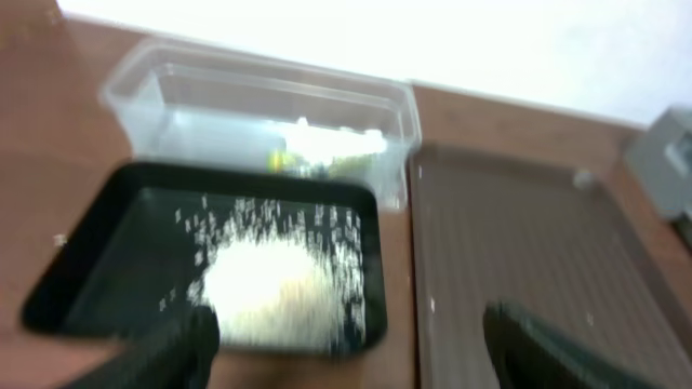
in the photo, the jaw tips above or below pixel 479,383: above
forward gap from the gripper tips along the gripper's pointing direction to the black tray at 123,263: 19.3 cm
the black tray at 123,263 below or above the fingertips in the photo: above
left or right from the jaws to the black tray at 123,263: left
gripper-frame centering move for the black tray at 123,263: left by 20.9 cm; down by 12.8 cm
